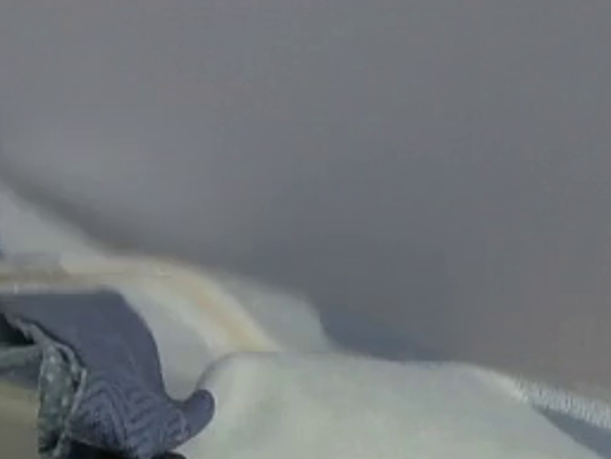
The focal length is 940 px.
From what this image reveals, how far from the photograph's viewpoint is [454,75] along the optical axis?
47.2cm

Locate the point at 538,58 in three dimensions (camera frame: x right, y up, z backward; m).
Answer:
(0.107, 0.078, -0.470)

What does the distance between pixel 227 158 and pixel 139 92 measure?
0.212 ft

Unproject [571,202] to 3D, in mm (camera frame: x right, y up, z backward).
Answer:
(148, 13, -555)

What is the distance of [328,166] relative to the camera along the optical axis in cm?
51.0

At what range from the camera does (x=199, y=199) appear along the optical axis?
1.697 ft

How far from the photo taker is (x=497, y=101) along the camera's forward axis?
489 mm

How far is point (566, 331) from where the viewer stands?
2.167 ft

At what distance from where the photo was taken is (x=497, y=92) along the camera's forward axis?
48.3cm

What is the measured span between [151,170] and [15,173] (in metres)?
0.07

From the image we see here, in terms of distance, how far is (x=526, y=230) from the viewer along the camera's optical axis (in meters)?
0.57

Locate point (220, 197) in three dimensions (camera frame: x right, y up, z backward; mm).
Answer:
(-47, 17, -518)

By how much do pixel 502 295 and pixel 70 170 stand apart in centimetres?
29.0

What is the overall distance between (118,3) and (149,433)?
0.31 meters

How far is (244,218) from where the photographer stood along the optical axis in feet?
1.75

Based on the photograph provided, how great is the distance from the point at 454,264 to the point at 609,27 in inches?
6.93

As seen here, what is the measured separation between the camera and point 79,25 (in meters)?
0.42
